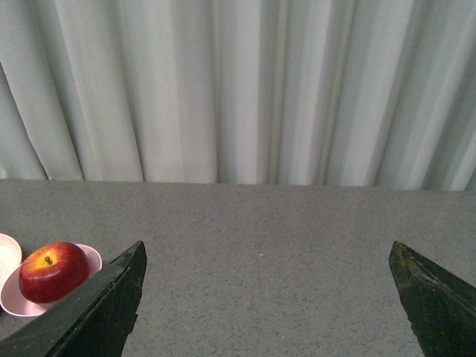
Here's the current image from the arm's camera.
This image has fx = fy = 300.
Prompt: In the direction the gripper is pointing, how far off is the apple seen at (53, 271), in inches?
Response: 7.5 in

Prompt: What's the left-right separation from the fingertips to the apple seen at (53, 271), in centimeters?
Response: 24.5 cm left

